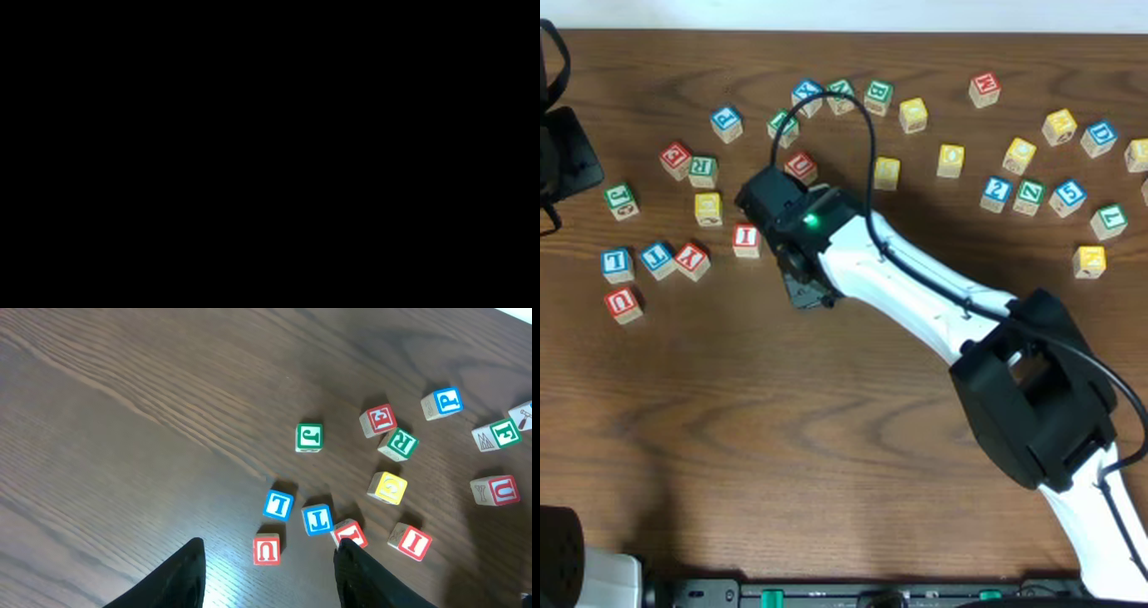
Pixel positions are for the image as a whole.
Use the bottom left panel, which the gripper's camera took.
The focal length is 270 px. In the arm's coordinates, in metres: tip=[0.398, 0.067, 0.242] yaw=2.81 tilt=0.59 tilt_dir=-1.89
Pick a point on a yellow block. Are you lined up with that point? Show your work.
Yellow block: at (388, 487)
Spot straight below the gripper: (268, 513)
Gap right in the image ≈ 0.139 m
Gap up in the image ≈ 0.031 m
Image right, in the arm's axes = (cos(yaw), sin(yaw)) = (cos(2.81), sin(2.81)) = (-0.946, 0.326)
Image up, in the arm's axes = (-sin(yaw), cos(yaw)) = (-0.326, -0.946)
Move = gap right × image right + gap up × image up = 0.139 × (-0.946, 0.326) + 0.031 × (-0.326, -0.946) = (-0.142, 0.016) m
Target = tip + move = (0.398, 0.067) + (-0.142, 0.016) = (0.256, 0.083) m
Length of the move = √((-0.142)² + 0.016²) = 0.143 m
Lined up (within 0.02 m)? 0.143 ≥ 0.02, so no
